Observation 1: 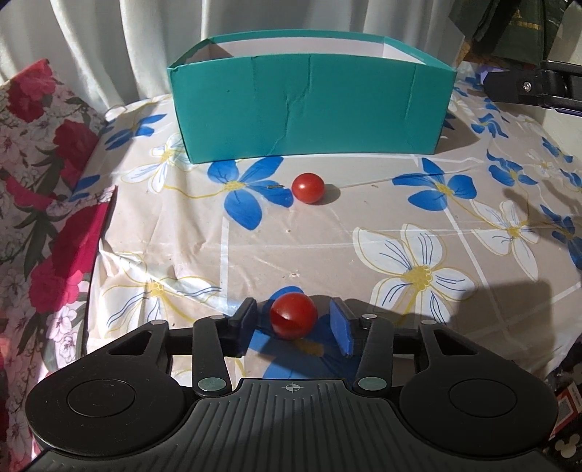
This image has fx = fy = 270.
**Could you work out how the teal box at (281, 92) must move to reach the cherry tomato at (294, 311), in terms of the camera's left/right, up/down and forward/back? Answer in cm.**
right: 1.0, down: 17.0, back: 7.8

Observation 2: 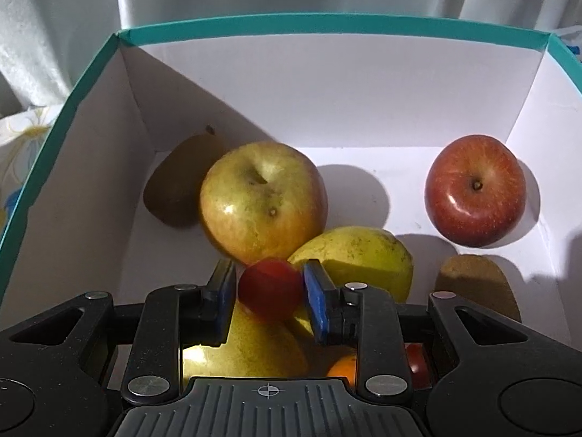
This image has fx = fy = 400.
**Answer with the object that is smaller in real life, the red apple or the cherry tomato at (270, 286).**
cherry tomato

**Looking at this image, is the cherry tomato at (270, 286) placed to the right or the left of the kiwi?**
right

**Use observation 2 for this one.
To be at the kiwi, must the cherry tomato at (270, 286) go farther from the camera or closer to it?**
farther

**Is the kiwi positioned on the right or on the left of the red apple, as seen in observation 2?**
left

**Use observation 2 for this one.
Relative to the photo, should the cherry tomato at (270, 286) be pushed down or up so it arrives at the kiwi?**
up

